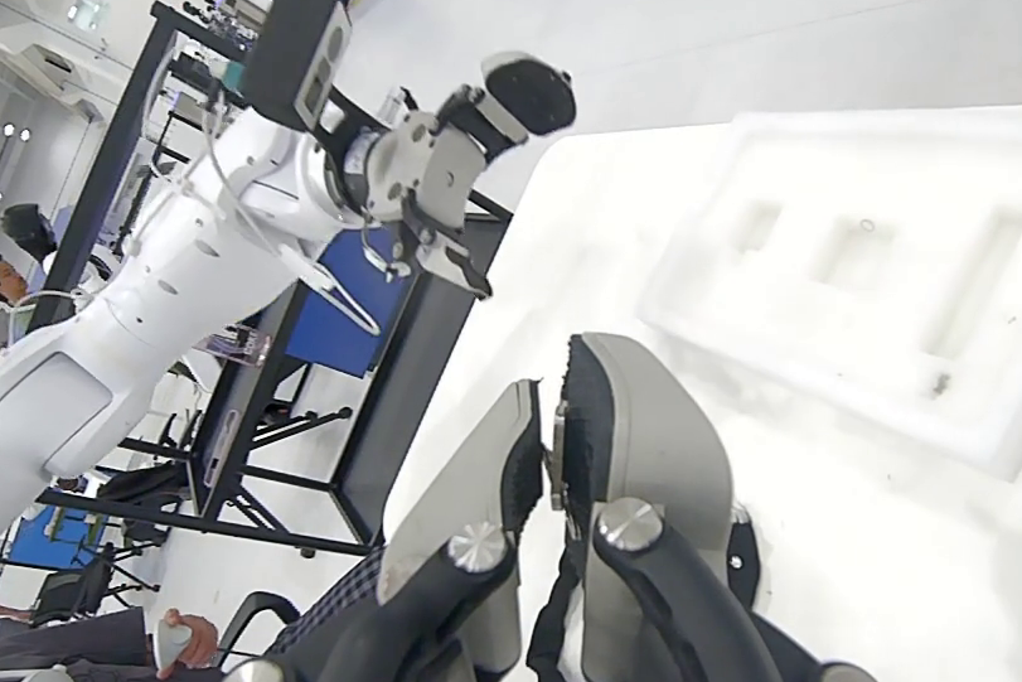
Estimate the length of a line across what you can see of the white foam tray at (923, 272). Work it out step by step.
Physical size ≈ 21.2 cm
Edges: (833, 403), (959, 111)
Size in the image = sqrt((959 - 833)^2 + (403 - 111)^2) = 318 px
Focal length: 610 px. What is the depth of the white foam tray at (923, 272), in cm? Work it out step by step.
Distance from the camera = focal length * physical size / size in the image = 610 * 21.2 / 318 = 40.7 cm
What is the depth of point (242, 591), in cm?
271.5
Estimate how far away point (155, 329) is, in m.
0.479
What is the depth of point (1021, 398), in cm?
30.6
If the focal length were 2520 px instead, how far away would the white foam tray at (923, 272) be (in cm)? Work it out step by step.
Distance from the camera = focal length * physical size / size in the image = 2520 * 21.2 / 318 = 168.0 cm
